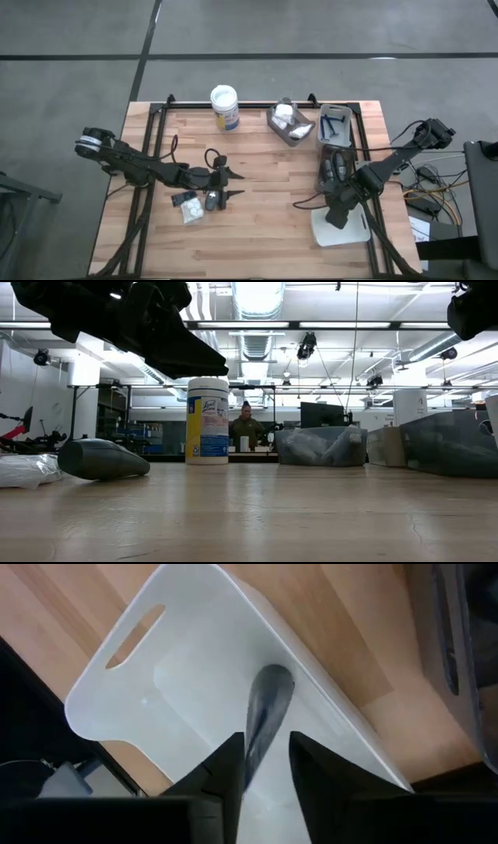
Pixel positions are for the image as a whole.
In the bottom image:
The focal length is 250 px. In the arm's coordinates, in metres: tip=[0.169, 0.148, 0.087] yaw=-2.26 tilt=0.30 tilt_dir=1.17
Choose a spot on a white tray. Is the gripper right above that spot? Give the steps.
White tray: pixel (187, 680)
Going straight down, the gripper lands at: (296, 678)
Offset right in the image ≈ -0.093 m
Offset up in the image ≈ -0.014 m
Image right, in the arm's axes = (cos(yaw), sin(yaw)) = (cos(-2.26), sin(-2.26)) = (-0.636, -0.772)
Image up, in the arm's axes = (-sin(yaw), cos(yaw)) = (0.772, -0.636)
Move = offset right × image right + offset up × image up = -0.093 × (-0.636, -0.772) + (-0.014) × (0.772, -0.636) = (0.048, 0.081) m
New position = tip + move = (0.169, 0.148) + (0.048, 0.081) = (0.217, 0.229) m
Length of the move = √(0.048² + 0.081²) = 0.094 m
Lined up (within 0.02 m)? 0.094 ≥ 0.02, so no
